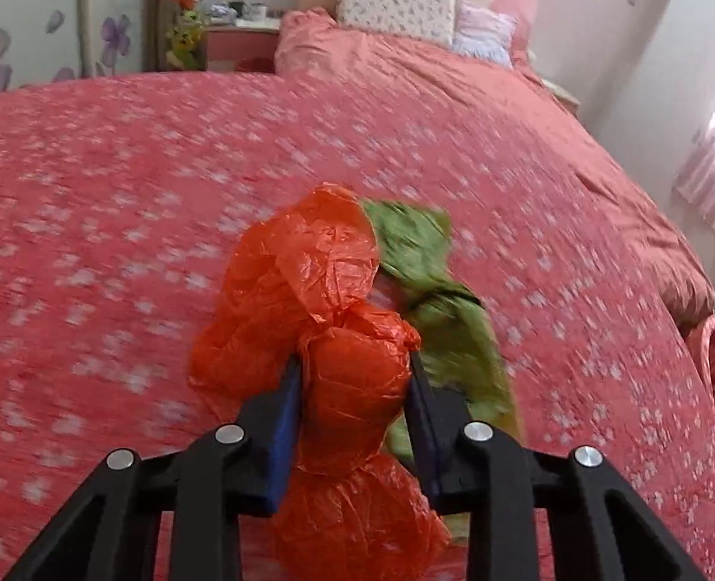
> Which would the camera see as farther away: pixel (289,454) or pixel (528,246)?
Pixel (528,246)
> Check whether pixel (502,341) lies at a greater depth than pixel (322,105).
No
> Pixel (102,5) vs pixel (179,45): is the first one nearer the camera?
Yes
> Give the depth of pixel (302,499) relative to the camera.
9.7 cm
